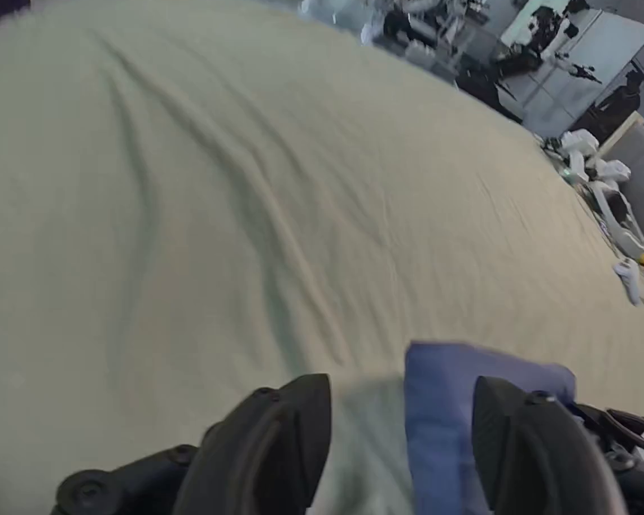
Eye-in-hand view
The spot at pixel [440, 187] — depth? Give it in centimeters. 41.5
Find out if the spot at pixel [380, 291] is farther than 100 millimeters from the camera Yes
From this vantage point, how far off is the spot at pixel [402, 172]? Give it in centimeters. 40.2
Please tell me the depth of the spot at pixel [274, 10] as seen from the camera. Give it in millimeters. 710
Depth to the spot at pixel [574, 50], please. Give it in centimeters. 208.5
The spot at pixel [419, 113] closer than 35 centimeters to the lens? No
